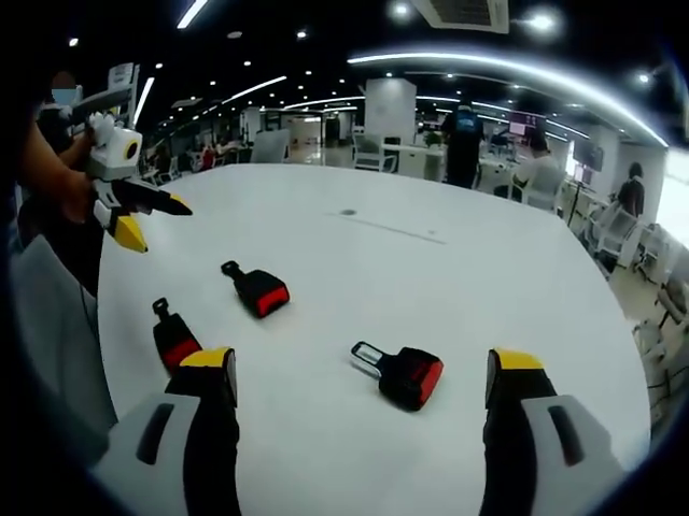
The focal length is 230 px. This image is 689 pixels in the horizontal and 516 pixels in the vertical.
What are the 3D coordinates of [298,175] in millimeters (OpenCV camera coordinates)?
(-260, -375, 1034)

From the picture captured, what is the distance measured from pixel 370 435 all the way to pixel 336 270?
0.795ft

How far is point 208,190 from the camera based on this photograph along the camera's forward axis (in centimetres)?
87.8

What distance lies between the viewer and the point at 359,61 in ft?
12.459

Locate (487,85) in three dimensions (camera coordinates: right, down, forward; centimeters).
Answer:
(312.9, -392.0, 351.4)

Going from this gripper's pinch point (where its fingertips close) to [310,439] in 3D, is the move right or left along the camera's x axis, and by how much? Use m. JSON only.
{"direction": "left", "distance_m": 0.038}

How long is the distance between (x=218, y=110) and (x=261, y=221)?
6.898 m

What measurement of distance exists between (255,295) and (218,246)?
0.770 ft

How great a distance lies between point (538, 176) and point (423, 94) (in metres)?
4.583

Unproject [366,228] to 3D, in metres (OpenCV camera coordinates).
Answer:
(0.029, -0.053, 0.480)

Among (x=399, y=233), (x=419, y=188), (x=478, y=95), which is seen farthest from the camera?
(x=478, y=95)

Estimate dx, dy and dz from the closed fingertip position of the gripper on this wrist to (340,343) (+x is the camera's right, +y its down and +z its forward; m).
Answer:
(-0.017, 0.033, 0.101)

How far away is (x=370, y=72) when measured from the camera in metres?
4.315

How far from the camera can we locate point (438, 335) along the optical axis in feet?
0.758

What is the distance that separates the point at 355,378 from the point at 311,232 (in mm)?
327

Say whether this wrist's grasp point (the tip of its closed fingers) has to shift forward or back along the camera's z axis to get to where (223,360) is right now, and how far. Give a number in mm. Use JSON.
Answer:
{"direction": "back", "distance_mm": 41}

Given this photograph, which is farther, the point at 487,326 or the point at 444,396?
the point at 487,326

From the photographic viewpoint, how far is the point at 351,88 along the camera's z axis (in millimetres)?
4939

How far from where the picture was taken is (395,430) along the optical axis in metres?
0.141

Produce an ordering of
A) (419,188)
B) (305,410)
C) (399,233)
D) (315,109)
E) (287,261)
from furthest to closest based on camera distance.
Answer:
1. (315,109)
2. (419,188)
3. (399,233)
4. (287,261)
5. (305,410)

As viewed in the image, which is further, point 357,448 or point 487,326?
point 487,326

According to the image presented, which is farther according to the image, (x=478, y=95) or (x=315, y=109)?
(x=315, y=109)

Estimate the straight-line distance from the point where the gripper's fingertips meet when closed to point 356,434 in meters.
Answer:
0.085

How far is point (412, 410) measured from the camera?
15.6 cm

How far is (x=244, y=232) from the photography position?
46.6 centimetres

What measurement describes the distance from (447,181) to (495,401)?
2926 millimetres

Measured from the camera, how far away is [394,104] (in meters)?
4.620
